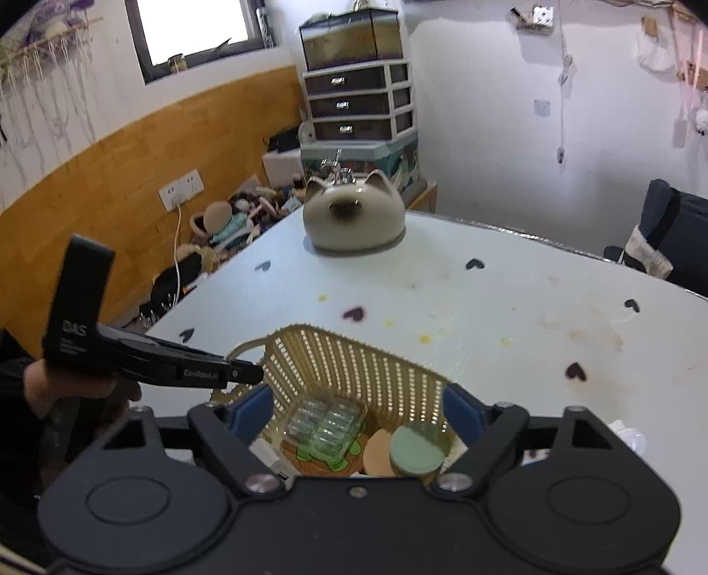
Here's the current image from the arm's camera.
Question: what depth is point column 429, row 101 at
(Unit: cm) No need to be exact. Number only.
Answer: 102

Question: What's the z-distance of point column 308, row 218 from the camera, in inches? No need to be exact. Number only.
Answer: 21

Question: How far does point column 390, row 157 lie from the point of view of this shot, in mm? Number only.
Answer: 1042

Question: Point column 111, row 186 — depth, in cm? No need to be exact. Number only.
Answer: 77

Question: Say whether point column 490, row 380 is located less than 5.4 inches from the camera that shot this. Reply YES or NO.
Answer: NO.

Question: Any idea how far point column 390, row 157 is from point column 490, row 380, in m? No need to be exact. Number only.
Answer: 0.92

